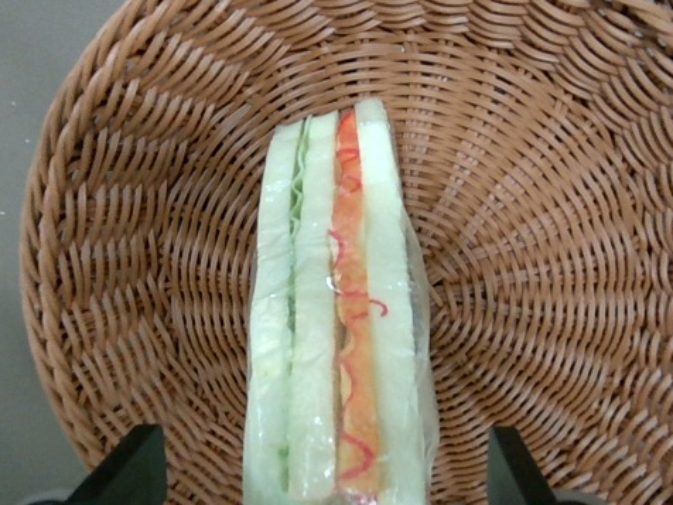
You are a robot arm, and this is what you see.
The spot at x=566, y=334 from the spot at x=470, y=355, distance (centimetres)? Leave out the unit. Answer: 4.3
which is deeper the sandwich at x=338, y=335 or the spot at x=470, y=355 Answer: spot at x=470, y=355
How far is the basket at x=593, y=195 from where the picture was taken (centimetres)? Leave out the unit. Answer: 22.1
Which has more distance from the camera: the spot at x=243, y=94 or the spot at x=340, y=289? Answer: spot at x=243, y=94
